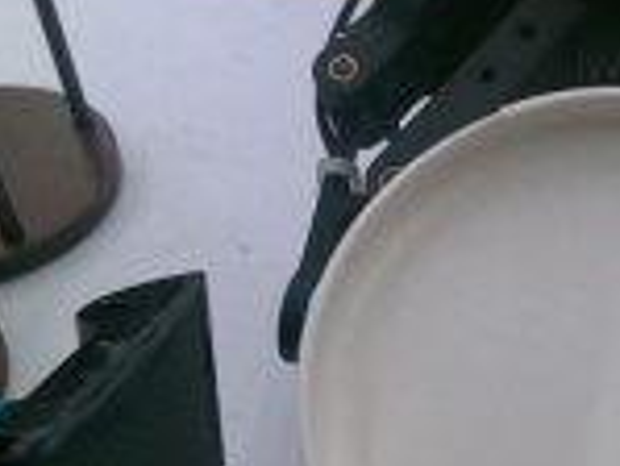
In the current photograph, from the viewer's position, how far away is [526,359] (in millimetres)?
79

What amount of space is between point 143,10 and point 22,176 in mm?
142

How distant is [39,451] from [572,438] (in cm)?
4.3

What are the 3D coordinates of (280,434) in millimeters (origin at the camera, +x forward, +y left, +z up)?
(274, 8, -61)

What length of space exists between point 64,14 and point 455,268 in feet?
1.363

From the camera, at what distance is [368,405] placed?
0.080 m

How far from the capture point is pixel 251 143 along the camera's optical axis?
381 millimetres

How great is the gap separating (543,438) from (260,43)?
1.244 ft

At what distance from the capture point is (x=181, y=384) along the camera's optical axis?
0.094 m

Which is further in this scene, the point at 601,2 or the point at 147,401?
the point at 601,2

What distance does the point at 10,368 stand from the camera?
0.301 metres

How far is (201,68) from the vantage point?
0.424 m

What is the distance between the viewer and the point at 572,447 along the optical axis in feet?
0.247

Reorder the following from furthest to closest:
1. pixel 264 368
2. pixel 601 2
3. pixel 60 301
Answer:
1. pixel 60 301
2. pixel 264 368
3. pixel 601 2

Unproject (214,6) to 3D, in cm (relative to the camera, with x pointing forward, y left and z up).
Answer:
(46.5, 4.4, 11.0)

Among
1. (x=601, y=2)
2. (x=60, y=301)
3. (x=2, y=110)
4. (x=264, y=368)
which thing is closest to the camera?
(x=601, y=2)

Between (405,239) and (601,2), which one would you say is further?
(601,2)

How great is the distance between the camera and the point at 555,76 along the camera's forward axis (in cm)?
14.2

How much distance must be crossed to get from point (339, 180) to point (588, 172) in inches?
2.99

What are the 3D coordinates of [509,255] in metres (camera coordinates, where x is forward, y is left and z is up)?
(0.084, -0.019, -0.002)

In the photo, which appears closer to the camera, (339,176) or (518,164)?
(518,164)

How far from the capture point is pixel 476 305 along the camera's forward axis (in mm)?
82

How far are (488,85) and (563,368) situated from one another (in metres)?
0.075
